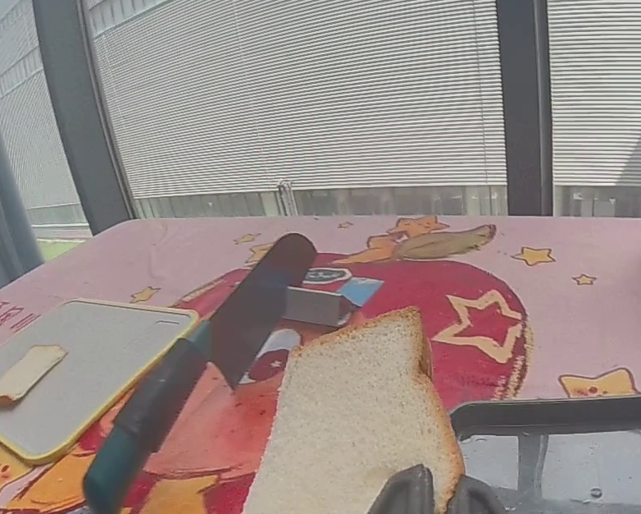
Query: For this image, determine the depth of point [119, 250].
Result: 683 mm
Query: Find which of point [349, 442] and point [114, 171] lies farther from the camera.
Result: point [114, 171]
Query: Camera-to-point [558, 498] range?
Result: 159 mm
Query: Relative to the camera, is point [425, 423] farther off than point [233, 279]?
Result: no
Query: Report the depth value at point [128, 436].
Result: 210 mm
